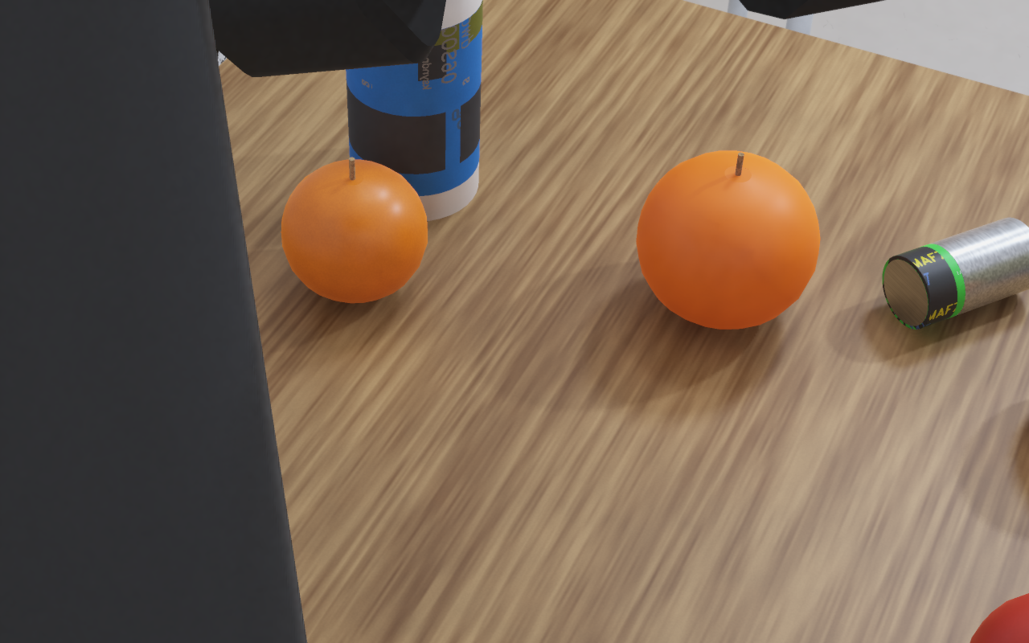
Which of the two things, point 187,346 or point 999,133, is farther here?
point 999,133

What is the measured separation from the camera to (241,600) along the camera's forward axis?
0.951 feet

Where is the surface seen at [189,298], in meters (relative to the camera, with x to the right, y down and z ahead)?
(-0.051, -0.004, 0.261)

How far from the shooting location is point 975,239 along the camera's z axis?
0.718m

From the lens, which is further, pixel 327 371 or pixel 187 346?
pixel 327 371

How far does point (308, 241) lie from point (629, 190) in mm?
173

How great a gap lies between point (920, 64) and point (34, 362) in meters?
2.306

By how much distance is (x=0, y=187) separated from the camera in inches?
9.36

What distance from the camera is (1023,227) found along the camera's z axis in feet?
2.378

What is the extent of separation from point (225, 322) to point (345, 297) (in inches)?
16.98

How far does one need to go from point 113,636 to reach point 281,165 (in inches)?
20.94

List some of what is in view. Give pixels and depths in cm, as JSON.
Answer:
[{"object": "battery", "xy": [957, 273], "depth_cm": 70.7}]

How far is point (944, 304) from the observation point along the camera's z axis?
2.317 ft

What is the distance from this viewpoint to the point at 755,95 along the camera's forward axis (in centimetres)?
84.7

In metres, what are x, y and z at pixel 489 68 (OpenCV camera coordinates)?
(-0.013, -0.129, 0.856)

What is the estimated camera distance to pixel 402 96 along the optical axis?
71.8cm

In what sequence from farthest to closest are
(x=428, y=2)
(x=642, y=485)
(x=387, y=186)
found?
(x=387, y=186), (x=642, y=485), (x=428, y=2)

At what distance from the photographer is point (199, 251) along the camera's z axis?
0.861ft
